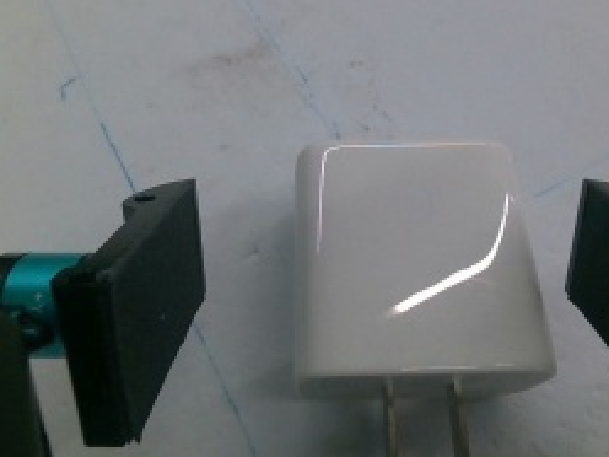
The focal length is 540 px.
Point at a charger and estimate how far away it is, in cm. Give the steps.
Location: (421, 313)
Edges: (295, 310), (541, 310)
Apparent span = 541 - 295 = 246 px
Actual span ≈ 4.5 cm
Depth = focal length * actual span / apparent span = 540 * 4.5 / 246 = 9.9 cm
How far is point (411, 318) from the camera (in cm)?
9.5
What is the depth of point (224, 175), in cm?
13.9
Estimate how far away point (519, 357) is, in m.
0.092
